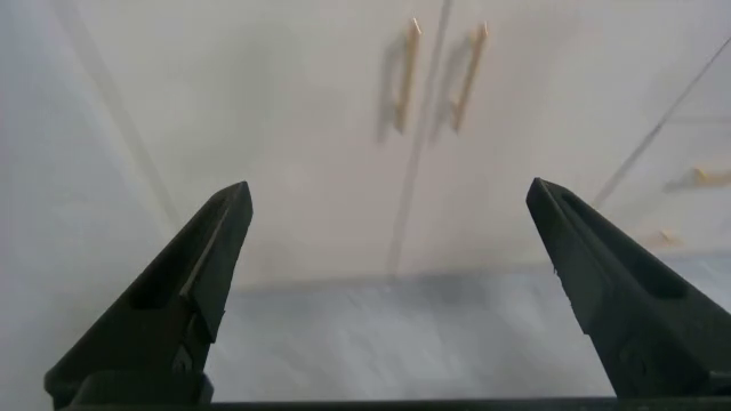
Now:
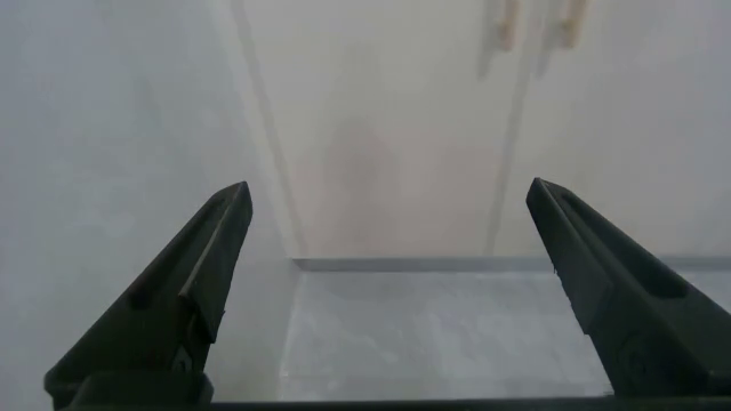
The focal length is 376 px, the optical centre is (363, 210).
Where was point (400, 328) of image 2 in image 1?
[311, 346]
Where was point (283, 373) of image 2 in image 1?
out of view
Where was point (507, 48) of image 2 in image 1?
[401, 128]
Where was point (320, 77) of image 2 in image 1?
[209, 145]
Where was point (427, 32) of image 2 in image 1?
[322, 109]
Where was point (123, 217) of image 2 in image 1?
out of view
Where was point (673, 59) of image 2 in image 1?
[544, 133]
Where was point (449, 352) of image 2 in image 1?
[356, 365]
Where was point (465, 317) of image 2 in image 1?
[370, 329]
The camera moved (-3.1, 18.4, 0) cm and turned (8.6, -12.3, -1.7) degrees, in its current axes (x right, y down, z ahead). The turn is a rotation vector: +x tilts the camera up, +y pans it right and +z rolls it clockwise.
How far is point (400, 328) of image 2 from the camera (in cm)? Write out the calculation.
In image 1: (311, 346)
Lens distortion: small
With the camera's turn undone = (311, 346) rotated by (-8.6, 12.3, 1.7) degrees = (386, 412)
Disparity in y = 412 − 328 = 84 px
Pixels from centre = 412 − 210 = 202 px
Depth = (focal length × move down − pixels from centre × move ahead) ÷ disparity = (376 × 18.4 − 202 × 0) ÷ 84 = (6918.4 − 0) ÷ 84 = 6918.4 ÷ 84 = 82.4 cm
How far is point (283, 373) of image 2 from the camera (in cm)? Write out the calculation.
In image 1: out of view, so can't triangulate
Depth by eye ≈ 75.1 cm
